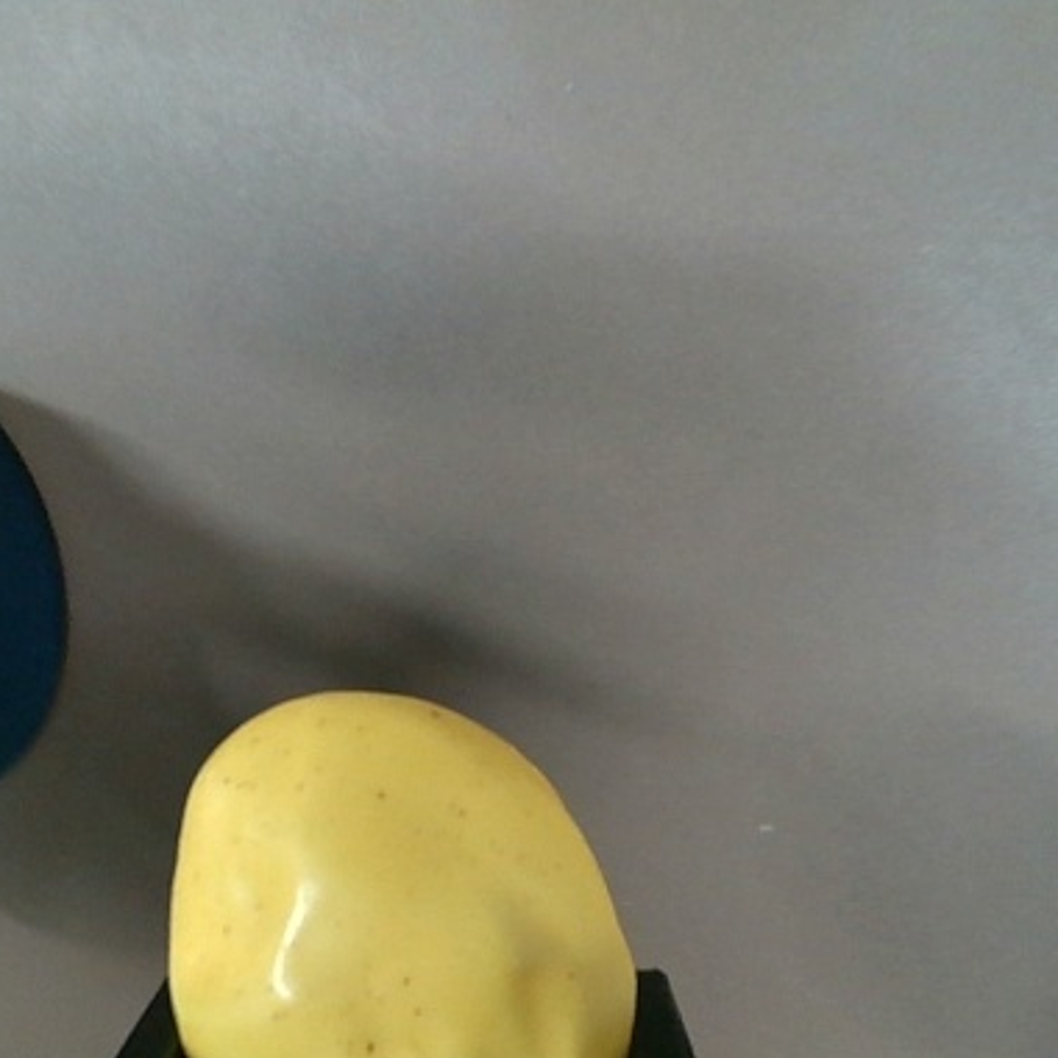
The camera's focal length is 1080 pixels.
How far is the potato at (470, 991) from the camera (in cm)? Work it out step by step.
Actual size ≈ 5.8 cm
Endpoints: (174, 991), (633, 991)
Size in pixels = 633 - 174 = 459 px
Distance from the camera = focal length × actual size / size in pixels = 1080 × 5.8 / 459 = 13.6 cm
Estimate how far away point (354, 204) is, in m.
0.275
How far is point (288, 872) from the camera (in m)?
0.128
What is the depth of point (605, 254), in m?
0.259
